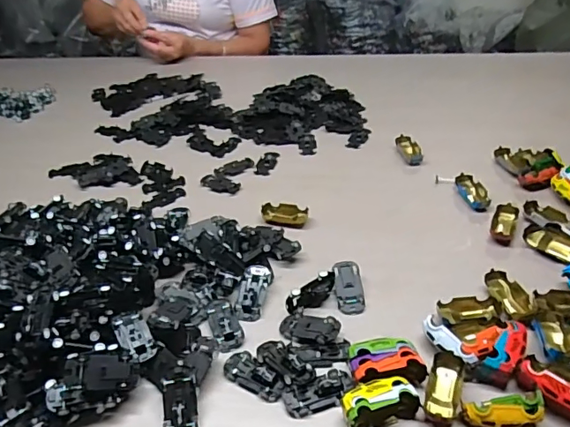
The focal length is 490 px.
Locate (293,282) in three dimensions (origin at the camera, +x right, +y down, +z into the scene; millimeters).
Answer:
(10, 81, 575)

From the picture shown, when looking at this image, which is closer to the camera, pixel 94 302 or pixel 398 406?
pixel 398 406

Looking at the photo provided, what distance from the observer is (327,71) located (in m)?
1.102

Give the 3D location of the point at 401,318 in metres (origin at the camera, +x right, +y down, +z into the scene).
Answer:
(0.124, 0.112, 0.524)

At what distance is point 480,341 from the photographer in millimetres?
459

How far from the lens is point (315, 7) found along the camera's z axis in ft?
7.472

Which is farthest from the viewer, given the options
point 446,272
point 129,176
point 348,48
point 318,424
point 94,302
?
point 348,48

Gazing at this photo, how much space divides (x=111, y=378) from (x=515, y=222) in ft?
1.663

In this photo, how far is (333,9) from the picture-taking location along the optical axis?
2.225 meters

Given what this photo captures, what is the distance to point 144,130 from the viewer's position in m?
0.901

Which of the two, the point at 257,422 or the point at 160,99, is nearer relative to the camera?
the point at 257,422

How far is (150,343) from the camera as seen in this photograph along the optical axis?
0.489 metres

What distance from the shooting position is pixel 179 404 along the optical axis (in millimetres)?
435

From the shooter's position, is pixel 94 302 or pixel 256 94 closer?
pixel 94 302

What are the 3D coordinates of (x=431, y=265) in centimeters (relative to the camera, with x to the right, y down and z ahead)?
(17.7, 6.3, 59.0)

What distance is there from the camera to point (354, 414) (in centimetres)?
41.2

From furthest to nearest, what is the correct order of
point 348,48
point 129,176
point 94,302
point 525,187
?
point 348,48 → point 129,176 → point 525,187 → point 94,302

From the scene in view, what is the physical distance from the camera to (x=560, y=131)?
82.7 centimetres

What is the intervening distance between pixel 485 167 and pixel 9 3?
98.51 inches

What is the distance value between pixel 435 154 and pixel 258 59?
57.1 centimetres

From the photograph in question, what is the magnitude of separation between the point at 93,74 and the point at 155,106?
1.013 ft

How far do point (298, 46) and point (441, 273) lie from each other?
2.026 metres

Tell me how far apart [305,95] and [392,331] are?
0.564 m
